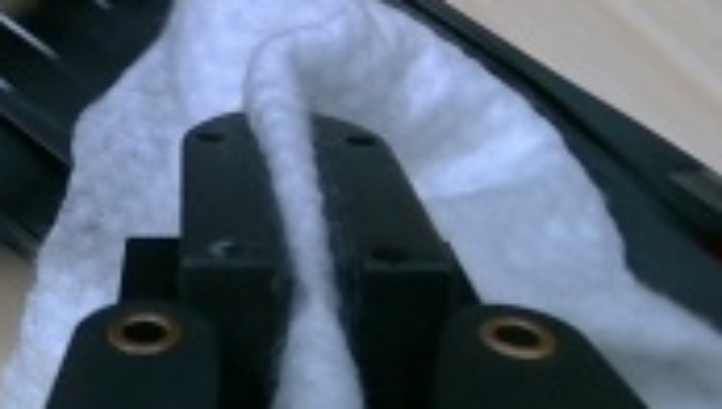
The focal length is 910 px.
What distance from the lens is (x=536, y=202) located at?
0.344 ft

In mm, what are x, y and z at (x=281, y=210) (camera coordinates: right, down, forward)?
(-7, 1, 83)

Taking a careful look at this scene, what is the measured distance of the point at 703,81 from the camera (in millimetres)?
184

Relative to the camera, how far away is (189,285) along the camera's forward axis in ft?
0.241

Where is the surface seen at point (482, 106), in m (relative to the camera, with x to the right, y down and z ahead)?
(0.014, -0.012, 0.110)

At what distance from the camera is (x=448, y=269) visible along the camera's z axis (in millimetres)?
76

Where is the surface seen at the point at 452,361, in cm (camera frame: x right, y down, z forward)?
(0.6, 1.1, 6.9)

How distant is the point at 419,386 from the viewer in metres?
0.075

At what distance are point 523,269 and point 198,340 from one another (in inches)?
1.78

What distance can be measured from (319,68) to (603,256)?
3.5cm

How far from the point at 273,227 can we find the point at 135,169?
0.102 feet

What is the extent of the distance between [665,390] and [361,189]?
0.121 feet

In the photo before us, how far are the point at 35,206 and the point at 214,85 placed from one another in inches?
1.73

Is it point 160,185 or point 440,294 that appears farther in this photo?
point 160,185

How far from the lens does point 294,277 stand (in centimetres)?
8.4

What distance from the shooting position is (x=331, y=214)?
0.284 ft

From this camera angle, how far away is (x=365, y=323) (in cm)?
7.5

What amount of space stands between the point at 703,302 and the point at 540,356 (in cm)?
8.4

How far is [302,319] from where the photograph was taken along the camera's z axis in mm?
81

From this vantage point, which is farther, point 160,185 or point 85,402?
point 160,185
